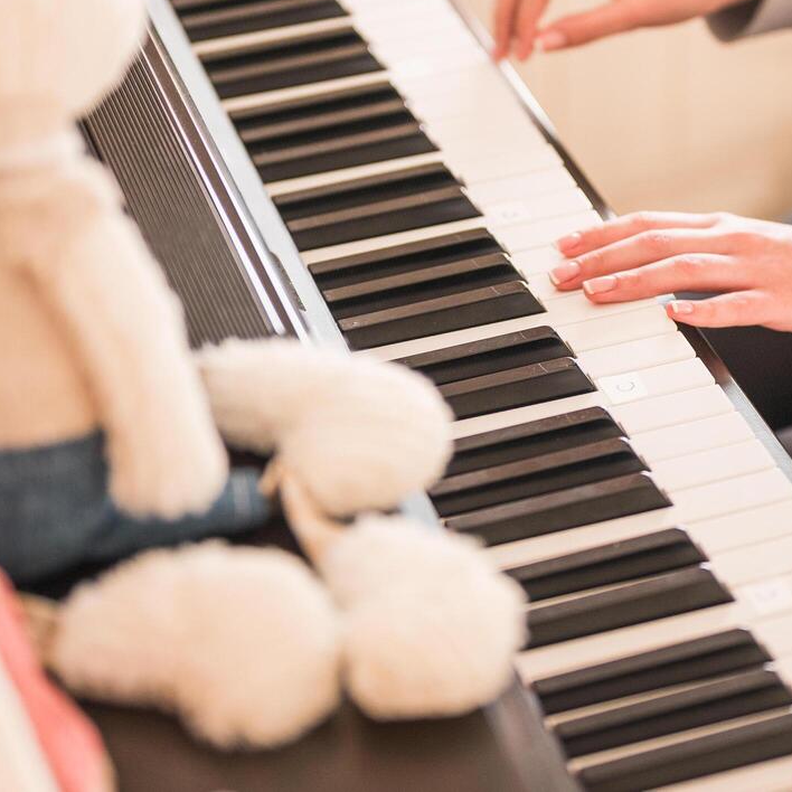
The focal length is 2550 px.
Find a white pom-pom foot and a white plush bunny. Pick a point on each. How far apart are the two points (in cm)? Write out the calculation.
White pom-pom foot: pixel (206, 642), depth: about 84.8 cm
White plush bunny: pixel (104, 336), depth: about 82.5 cm
Gap in the image plane: about 10.7 cm
Depth gap = 84.8 - 82.5 = 2.3 cm
Distance = sqrt(gap in the image plane^2 + depth gap^2) = sqrt(10.7^2 + 2.3^2) = 10.9 cm
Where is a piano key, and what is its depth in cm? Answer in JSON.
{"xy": [675, 710], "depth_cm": 96.6}
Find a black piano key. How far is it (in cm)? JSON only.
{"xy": [705, 754], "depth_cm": 94.6}
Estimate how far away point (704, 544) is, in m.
1.05
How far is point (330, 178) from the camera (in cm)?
129.0
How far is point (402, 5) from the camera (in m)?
1.44
